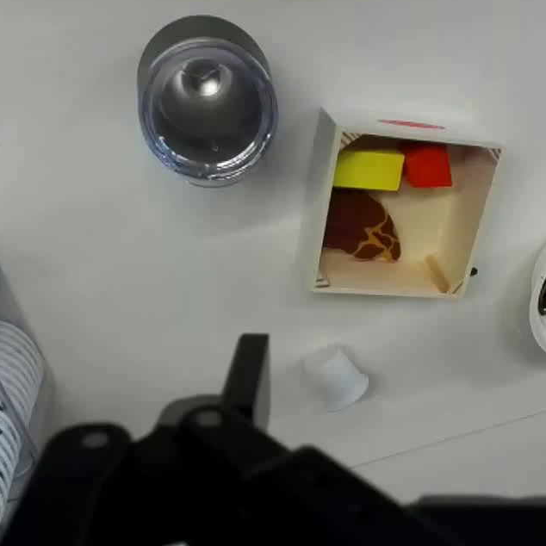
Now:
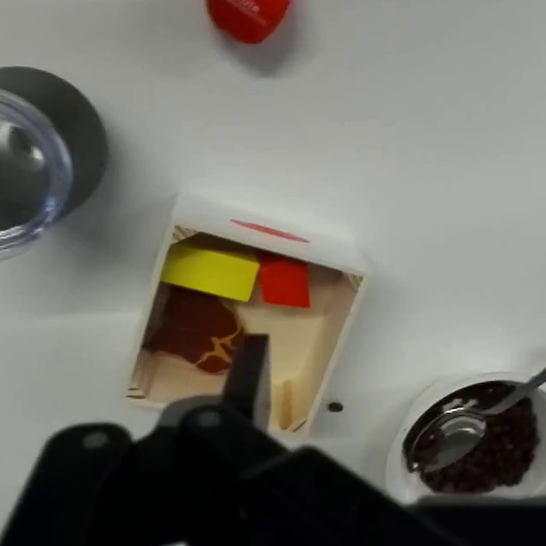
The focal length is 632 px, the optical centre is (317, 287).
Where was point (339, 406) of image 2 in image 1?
[475, 271]
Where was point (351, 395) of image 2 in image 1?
[485, 259]
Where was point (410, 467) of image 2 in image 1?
[541, 311]
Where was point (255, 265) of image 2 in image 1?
[401, 157]
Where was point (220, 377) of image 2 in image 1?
[376, 261]
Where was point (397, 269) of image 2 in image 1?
[515, 139]
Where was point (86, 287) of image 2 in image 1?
[254, 204]
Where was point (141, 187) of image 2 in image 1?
[291, 106]
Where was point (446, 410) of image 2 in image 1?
out of view
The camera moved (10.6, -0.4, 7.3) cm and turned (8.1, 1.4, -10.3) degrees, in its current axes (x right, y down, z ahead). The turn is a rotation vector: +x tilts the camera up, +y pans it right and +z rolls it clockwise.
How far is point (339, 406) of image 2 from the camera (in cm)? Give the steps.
In image 1: (475, 271)
Lens distortion: small
Without the rotation = (475, 271) rotated by (-8.1, -1.4, 10.3) degrees = (452, 387)
Parallax in x = 452 − 339 = 113 px
Pixels from centre = 452 − 317 = 135 px
Depth = (focal length × move right − pixels from centre × move ahead) / parallax = (632 × 10.6 − 135 × 7.3) / 113 = (6699.2 − 985.5) / 113 = 5713.7 / 113 = 50.6 cm
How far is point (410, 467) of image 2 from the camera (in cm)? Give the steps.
In image 1: (541, 311)
Lens distortion: small
Without the rotation = (541, 311) rotated by (-8.1, -1.4, 10.3) degrees = (512, 440)
Parallax in x = 512 − 410 = 102 px
Pixels from centre = 512 − 317 = 195 px
Depth = (focal length × move right − pixels from centre × move ahead) / parallax = (632 × 10.6 − 195 × 7.3) / 102 = (6699.2 − 1423.5) / 102 = 5275.7 / 102 = 51.7 cm
